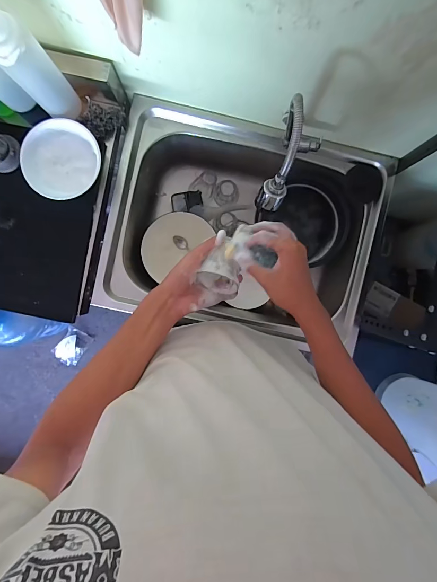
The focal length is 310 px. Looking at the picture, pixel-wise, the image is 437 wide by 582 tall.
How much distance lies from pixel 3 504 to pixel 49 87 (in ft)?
2.089

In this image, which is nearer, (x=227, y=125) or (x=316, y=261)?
(x=227, y=125)

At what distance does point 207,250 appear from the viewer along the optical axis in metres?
0.494

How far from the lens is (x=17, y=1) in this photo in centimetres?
51.2

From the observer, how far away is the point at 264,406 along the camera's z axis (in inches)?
12.62

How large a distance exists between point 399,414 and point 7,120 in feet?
3.534

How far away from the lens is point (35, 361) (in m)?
1.540

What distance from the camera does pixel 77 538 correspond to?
0.610 ft

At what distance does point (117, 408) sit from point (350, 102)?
2.086 ft

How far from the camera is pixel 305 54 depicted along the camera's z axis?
19.05 inches

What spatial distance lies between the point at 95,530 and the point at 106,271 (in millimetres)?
599

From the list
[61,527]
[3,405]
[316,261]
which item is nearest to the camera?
[61,527]

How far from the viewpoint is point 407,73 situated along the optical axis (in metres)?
0.474

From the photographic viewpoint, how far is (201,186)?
0.873 meters

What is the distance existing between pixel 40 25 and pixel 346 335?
0.867m

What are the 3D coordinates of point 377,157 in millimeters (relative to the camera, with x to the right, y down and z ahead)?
(378, -318, 747)

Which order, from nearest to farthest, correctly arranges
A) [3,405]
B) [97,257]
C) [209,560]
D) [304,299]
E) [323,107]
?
[209,560] → [304,299] → [323,107] → [97,257] → [3,405]

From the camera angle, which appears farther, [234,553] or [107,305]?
[107,305]

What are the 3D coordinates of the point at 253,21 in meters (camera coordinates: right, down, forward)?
(0.049, -0.381, 0.446)

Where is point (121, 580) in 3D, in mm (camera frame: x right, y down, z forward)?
(-51, 152, 165)

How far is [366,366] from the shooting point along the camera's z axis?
896mm

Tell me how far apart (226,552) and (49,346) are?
1609 mm

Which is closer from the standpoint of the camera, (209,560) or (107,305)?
(209,560)
